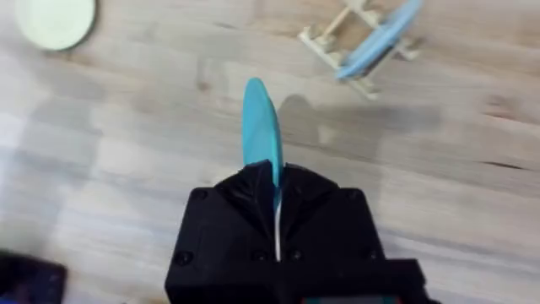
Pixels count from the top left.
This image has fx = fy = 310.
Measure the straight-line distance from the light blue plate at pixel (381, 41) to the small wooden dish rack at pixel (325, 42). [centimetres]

11.3 centimetres.

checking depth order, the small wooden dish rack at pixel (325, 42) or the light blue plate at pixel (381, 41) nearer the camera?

The light blue plate.

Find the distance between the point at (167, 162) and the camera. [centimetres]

43.1 centimetres.

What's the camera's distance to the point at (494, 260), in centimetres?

40.3 centimetres.

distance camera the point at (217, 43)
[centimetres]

41.4 centimetres.

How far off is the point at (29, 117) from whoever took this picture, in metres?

0.444 metres.

